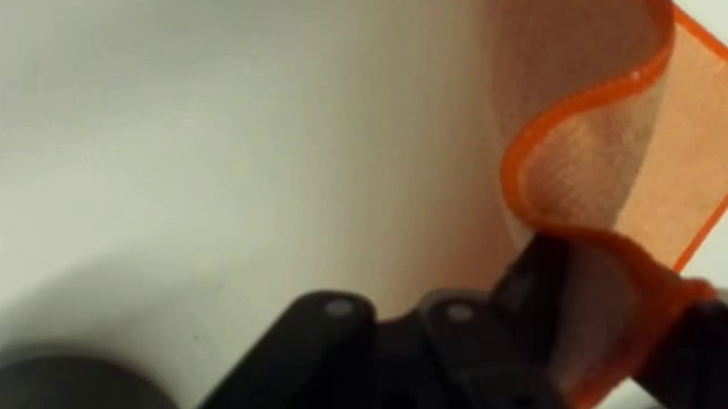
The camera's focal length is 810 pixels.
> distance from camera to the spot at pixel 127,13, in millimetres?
Roughly 328 millimetres.
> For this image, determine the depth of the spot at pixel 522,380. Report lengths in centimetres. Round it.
Roughly 10 centimetres.
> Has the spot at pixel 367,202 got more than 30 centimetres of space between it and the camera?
Yes.
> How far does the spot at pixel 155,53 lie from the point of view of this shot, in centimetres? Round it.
Roughly 33 centimetres.
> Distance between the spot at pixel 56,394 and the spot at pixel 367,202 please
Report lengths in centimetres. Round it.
Roughly 15 centimetres.
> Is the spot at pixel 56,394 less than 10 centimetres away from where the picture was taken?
No.
